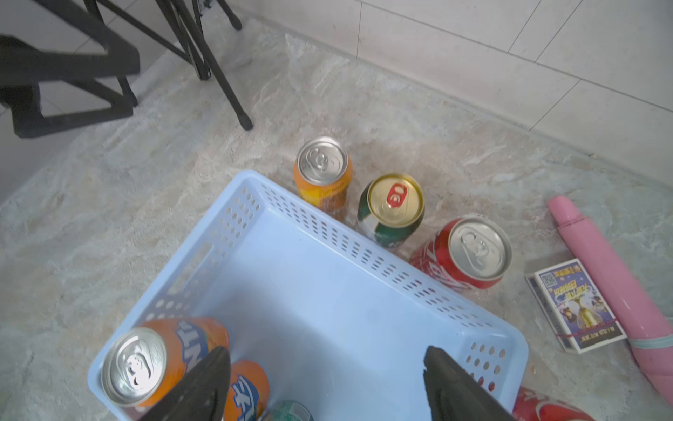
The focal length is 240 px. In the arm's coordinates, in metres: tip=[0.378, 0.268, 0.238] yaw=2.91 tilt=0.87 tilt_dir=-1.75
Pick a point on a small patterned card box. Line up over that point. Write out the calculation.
Small patterned card box: at (579, 306)
Going straight down, the gripper lands at: (338, 339)
Gap right in the picture ~ 0.283 m
Gap up in the picture ~ 0.036 m
Picture right, in the arm's axes = (cos(yaw), sin(yaw)) = (cos(2.91), sin(2.91)) = (-0.973, 0.230)
Picture up, in the arm's axes = (-sin(yaw), cos(yaw)) = (-0.230, -0.973)
Move = gap right * picture right + gap up * picture up = 0.283 * (-0.973, 0.230) + 0.036 * (-0.230, -0.973) = (-0.284, 0.030) m
Goal = tip + move = (0.378, 0.268) + (-0.284, 0.030) = (0.094, 0.298) m
Length of the move = sqrt((-0.284)**2 + 0.030**2) = 0.286 m
Lined up already (within 0.02 m)? 0.286 >= 0.02, so no
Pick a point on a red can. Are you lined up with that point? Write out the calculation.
Red can: at (470, 255)
Going straight down, the gripper lands at: (338, 339)
Gap right in the picture ~ 0.122 m
Gap up in the picture ~ 0.068 m
Picture right, in the arm's axes = (cos(yaw), sin(yaw)) = (cos(2.91), sin(2.91)) = (-0.973, 0.230)
Picture up, in the arm's axes = (-sin(yaw), cos(yaw)) = (-0.230, -0.973)
Move = gap right * picture right + gap up * picture up = 0.122 * (-0.973, 0.230) + 0.068 * (-0.230, -0.973) = (-0.134, -0.038) m
Goal = tip + move = (0.378, 0.268) + (-0.134, -0.038) = (0.244, 0.230) m
Length of the move = sqrt((-0.134)**2 + (-0.038)**2) = 0.139 m
Lined up (within 0.02 m)? 0.139 >= 0.02, so no
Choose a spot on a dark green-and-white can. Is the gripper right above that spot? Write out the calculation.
Dark green-and-white can: at (391, 211)
Going straight down, the gripper lands at: (338, 339)
Gap right in the picture ~ 0.056 m
Gap up in the picture ~ 0.109 m
Picture right, in the arm's axes = (cos(yaw), sin(yaw)) = (cos(2.91), sin(2.91)) = (-0.973, 0.230)
Picture up, in the arm's axes = (-sin(yaw), cos(yaw)) = (-0.230, -0.973)
Move = gap right * picture right + gap up * picture up = 0.056 * (-0.973, 0.230) + 0.109 * (-0.230, -0.973) = (-0.080, -0.093) m
Goal = tip + move = (0.378, 0.268) + (-0.080, -0.093) = (0.298, 0.175) m
Length of the move = sqrt((-0.080)**2 + (-0.093)**2) = 0.123 m
Lined up (within 0.02 m)? 0.123 >= 0.02, so no
